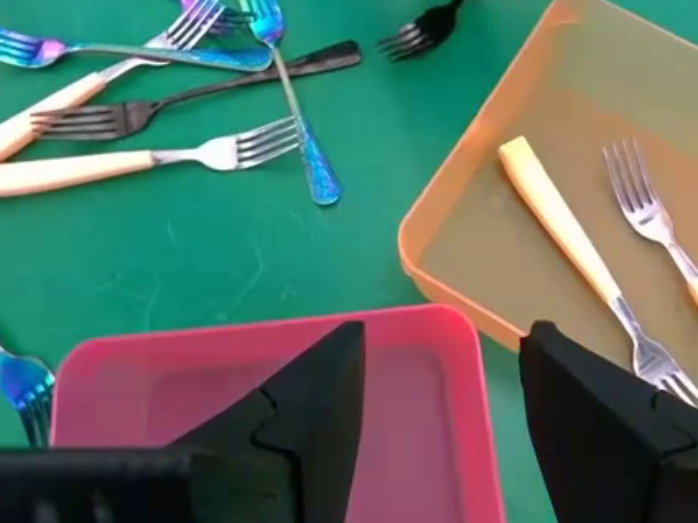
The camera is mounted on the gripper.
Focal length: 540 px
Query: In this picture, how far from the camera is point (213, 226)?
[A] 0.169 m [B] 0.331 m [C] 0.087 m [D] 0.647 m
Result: B
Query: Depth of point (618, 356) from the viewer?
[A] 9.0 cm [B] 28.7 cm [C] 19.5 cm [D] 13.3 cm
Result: B
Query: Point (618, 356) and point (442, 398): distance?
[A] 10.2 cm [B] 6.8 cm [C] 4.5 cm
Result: A
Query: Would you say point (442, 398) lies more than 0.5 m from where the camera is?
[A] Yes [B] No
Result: B
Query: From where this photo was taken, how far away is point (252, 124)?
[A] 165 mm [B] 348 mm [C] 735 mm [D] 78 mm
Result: B
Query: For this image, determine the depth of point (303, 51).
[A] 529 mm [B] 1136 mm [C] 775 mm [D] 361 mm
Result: D
